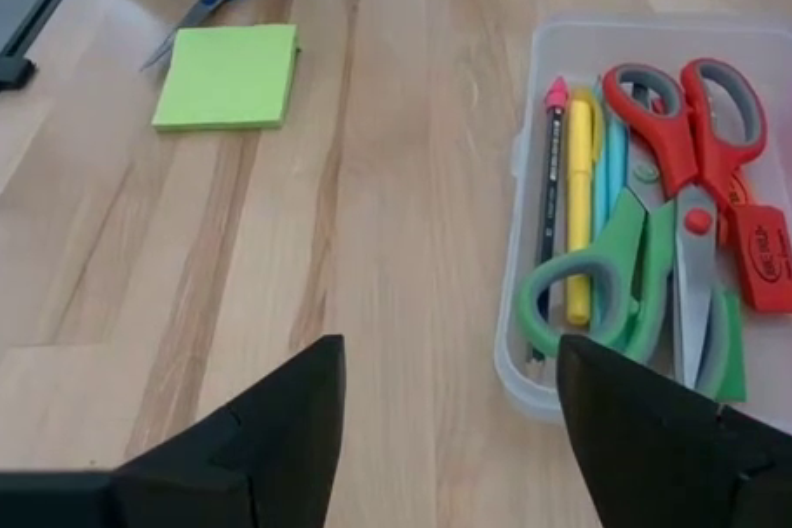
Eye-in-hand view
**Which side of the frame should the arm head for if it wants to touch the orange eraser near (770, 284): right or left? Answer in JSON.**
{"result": "right"}

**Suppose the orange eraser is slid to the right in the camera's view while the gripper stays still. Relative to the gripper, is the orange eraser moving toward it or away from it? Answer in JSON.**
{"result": "away from it"}

